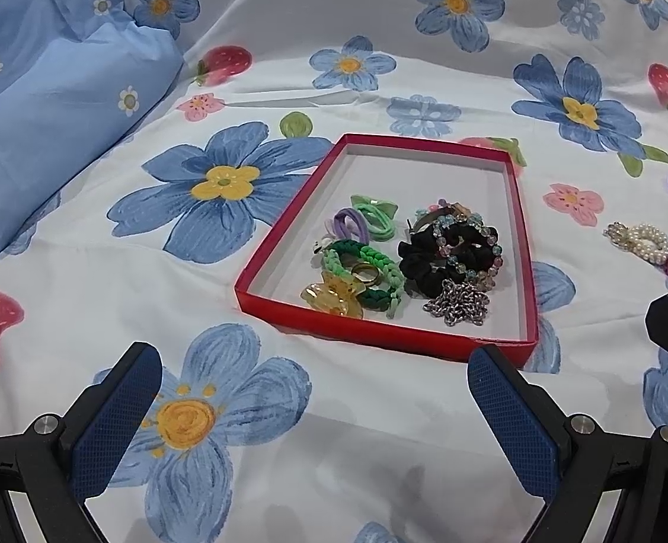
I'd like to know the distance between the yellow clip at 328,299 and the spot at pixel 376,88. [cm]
The estimated distance from the spot at pixel 376,88 to the yellow clip at 328,299 is 42.8 centimetres.
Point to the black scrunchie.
421,264
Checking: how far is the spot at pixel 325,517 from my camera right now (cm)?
The range from the camera to the spot at pixel 325,517 is 13.5 centimetres.
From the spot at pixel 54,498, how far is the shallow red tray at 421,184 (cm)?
From the spot at pixel 54,498 to the shallow red tray at 421,184 it is 41.1 centimetres.
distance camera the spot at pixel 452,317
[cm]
Seen from the camera, the spot at pixel 452,317 lies at a depth of 25.7 centimetres.
